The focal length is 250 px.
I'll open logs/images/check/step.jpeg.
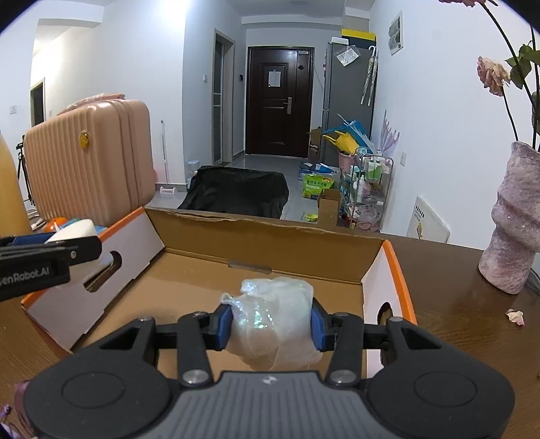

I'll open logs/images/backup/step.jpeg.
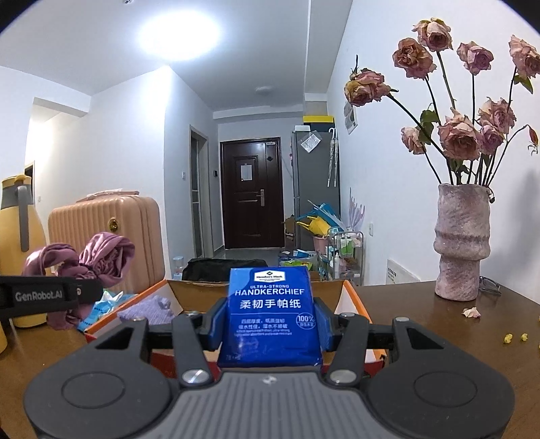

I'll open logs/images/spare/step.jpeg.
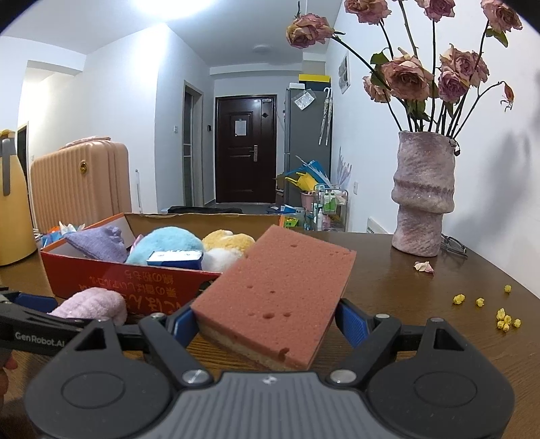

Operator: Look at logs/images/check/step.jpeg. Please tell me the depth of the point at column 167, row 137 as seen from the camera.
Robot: 2349 mm.
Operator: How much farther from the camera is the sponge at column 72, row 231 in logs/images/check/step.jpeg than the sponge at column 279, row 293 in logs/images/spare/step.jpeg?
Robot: 25 mm.
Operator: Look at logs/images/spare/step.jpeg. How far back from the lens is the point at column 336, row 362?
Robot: 197 mm.
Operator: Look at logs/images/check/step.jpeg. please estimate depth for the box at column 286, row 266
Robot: 312 mm.
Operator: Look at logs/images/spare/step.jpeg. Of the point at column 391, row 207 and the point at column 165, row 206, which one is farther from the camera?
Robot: The point at column 165, row 206.
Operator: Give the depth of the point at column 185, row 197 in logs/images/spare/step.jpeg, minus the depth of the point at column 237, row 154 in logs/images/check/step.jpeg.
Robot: -644 mm.
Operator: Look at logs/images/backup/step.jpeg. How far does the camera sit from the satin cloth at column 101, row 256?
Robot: 182 mm.
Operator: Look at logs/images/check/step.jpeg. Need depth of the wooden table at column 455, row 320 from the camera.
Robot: 241 mm.
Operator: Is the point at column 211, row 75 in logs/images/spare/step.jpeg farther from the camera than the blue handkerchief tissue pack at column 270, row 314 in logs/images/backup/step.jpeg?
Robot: Yes.
